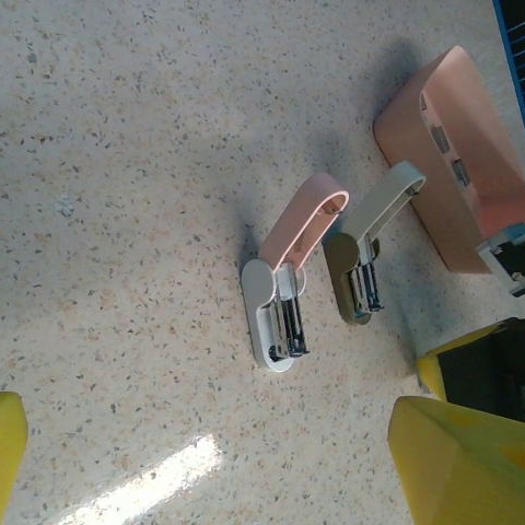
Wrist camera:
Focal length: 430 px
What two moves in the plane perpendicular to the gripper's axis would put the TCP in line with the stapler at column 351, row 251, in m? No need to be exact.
0.09m right / 0.05m down

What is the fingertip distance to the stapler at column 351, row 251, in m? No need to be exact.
Approximately 0.21m

